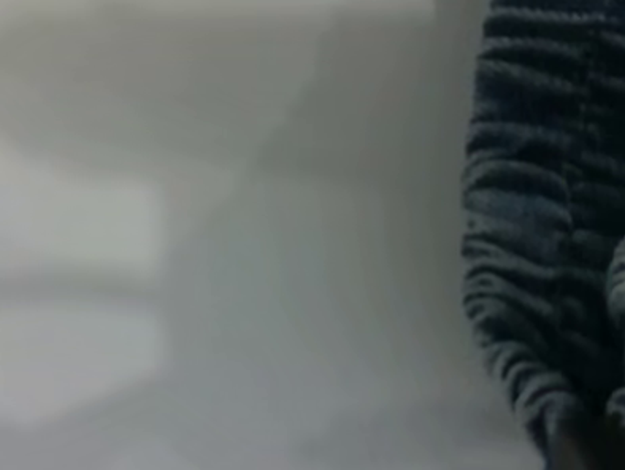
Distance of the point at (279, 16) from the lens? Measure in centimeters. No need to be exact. 19
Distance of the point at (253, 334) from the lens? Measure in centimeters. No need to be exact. 19
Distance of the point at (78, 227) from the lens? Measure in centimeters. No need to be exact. 18
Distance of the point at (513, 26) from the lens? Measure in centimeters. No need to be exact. 18
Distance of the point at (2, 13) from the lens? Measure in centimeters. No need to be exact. 18
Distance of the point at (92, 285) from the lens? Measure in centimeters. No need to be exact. 18
